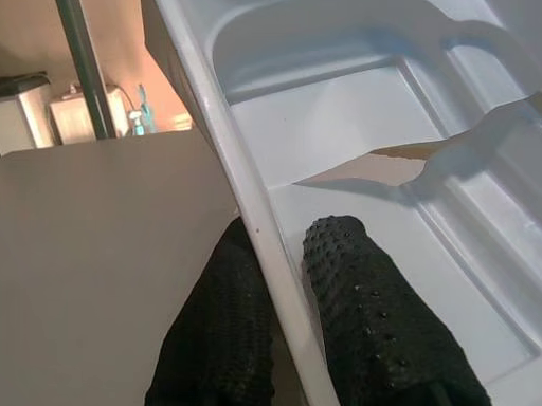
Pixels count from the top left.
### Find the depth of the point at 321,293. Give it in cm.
It's roughly 7.4 cm from the lens.

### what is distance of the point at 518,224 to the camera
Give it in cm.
About 15.1 cm.

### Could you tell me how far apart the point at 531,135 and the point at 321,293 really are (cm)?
Somewhere around 12.5 cm.

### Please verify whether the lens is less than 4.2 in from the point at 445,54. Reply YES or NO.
NO

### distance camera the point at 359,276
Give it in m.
It's about 0.068 m away.

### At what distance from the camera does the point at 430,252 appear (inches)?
5.6 in, roughly.

